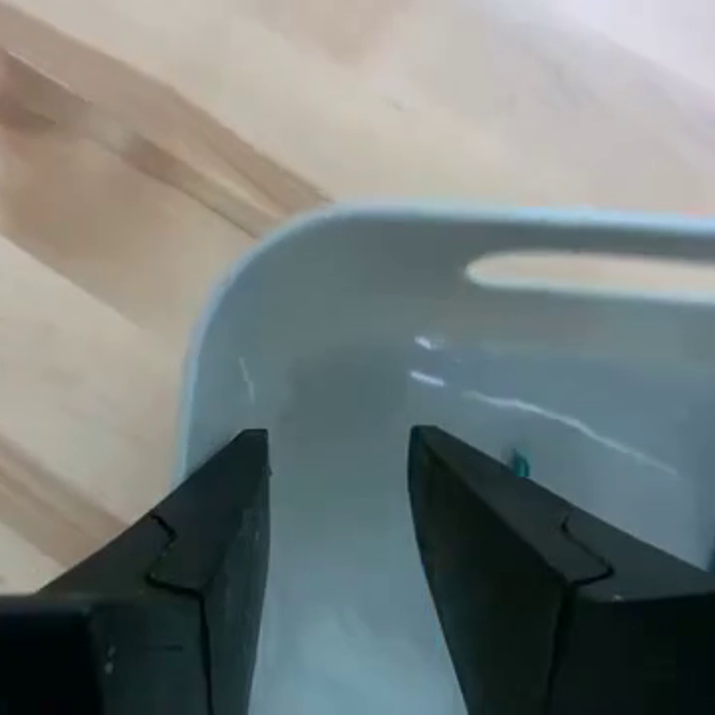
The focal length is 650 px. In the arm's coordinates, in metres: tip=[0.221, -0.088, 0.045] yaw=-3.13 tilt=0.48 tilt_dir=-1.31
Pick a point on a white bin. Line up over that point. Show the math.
White bin: at (255, 318)
Going straight down, the gripper lands at: (362, 454)
Error right in the image ≈ -0.027 m
Error up in the image ≈ 0.034 m
Image right, in the arm's axes = (cos(yaw), sin(yaw)) = (cos(-3.13), sin(-3.13)) = (-1.000, -0.012)
Image up, in the arm's axes = (-sin(yaw), cos(yaw)) = (0.012, -1.000)
Move = error right × image right + error up × image up = -0.027 × (-1.000, -0.012) + 0.034 × (0.012, -1.000) = (0.027, -0.034) m
Goal = tip + move = (0.221, -0.088) + (0.027, -0.034) = (0.248, -0.122) m
Distance to move = √(0.027² + (-0.034)²) = 0.043 m
Lined up before the move (within 0.02 m)? 0.043 ≥ 0.02, so no
